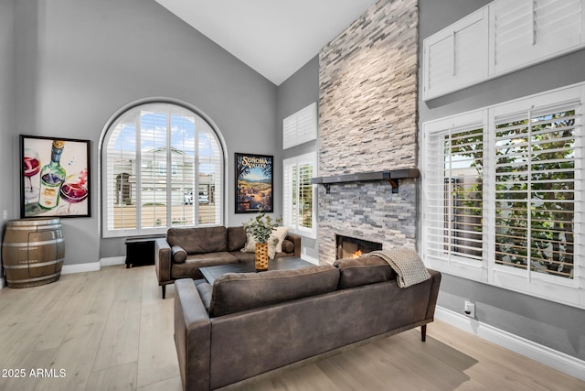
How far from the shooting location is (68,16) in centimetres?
456

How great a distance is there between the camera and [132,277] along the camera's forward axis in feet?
14.3

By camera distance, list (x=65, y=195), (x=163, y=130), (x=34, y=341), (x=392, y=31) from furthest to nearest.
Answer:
(x=163, y=130), (x=65, y=195), (x=392, y=31), (x=34, y=341)

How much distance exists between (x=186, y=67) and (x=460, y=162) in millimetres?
5370

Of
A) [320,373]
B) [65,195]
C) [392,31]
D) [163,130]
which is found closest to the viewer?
[320,373]

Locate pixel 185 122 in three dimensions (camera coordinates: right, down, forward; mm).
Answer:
(-2296, -1563, 5645)

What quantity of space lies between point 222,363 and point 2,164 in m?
4.71

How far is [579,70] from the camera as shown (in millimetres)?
2004

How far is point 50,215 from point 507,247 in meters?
6.38

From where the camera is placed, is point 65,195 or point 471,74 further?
point 65,195

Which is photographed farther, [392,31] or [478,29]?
[392,31]

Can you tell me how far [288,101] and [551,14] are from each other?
4.55 m

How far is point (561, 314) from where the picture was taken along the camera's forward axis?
2096mm

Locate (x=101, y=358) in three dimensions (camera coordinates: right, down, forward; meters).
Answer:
(-1.61, 1.37, 2.22)

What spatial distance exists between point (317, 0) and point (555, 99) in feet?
10.6

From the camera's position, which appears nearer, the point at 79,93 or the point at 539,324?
the point at 539,324

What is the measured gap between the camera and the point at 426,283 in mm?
2363

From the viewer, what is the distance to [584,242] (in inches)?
77.0

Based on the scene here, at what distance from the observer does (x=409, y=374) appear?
2.05 m

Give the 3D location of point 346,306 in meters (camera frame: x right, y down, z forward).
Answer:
(0.40, 0.82, 1.96)

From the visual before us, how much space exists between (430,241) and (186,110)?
5187 mm

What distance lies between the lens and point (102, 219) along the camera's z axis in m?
5.00

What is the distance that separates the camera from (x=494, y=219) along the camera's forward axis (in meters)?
2.48
